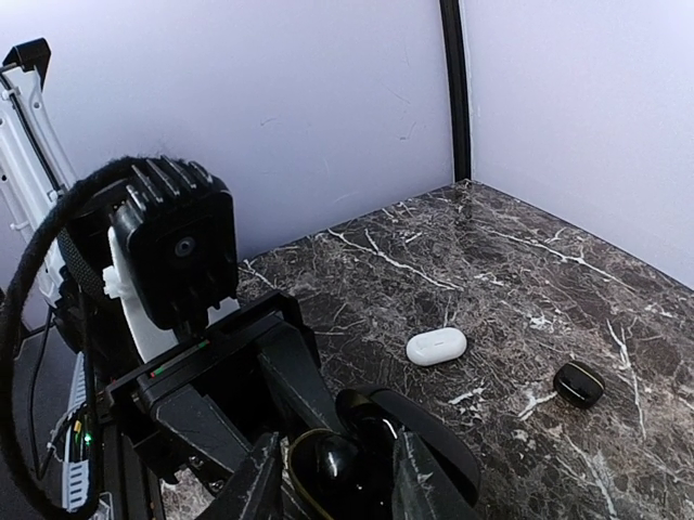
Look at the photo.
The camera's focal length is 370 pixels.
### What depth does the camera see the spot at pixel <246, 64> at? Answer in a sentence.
Along the camera's viewing axis, the spot at pixel <246, 64> is 545 millimeters out.

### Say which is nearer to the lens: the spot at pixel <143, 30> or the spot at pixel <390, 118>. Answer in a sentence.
Of the spot at pixel <143, 30> and the spot at pixel <390, 118>, the camera is closer to the spot at pixel <143, 30>.

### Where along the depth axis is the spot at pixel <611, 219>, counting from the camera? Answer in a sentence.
The spot at pixel <611, 219> sits 505 millimeters from the camera.

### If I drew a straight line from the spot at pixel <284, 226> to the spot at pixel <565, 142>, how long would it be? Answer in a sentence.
Between the spot at pixel <284, 226> and the spot at pixel <565, 142>, the distance is 543 millimeters.

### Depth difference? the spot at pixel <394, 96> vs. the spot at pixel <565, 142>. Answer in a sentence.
The extra depth of the spot at pixel <394, 96> over the spot at pixel <565, 142> is 146 millimeters.

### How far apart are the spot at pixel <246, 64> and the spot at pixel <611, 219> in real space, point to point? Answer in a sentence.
The actual distance between the spot at pixel <246, 64> and the spot at pixel <611, 219> is close to 662 millimeters.

